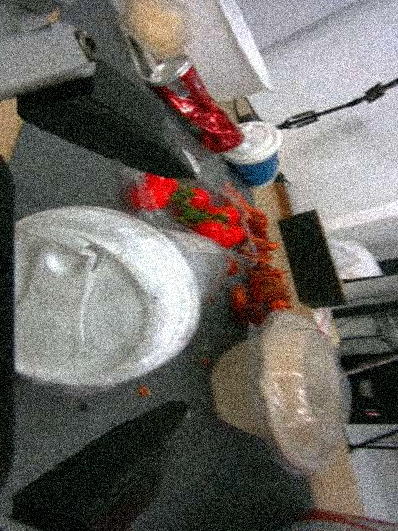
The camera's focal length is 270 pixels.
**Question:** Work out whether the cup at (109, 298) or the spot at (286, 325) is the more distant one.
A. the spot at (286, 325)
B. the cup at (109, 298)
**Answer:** A

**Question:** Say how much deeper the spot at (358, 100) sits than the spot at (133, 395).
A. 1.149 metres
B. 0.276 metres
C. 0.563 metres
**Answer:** C

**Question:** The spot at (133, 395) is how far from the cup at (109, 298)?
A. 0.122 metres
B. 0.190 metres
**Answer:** A

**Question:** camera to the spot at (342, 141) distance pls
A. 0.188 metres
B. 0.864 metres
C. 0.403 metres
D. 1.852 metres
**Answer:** B

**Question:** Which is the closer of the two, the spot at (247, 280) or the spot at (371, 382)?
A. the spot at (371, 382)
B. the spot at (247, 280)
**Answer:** B

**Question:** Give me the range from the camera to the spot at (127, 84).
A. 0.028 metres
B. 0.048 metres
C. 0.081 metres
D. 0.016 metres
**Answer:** C

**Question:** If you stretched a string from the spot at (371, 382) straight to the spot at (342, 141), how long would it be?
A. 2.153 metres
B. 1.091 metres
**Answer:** A

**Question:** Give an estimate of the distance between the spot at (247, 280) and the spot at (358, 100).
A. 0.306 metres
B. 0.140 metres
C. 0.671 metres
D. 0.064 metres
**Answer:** C

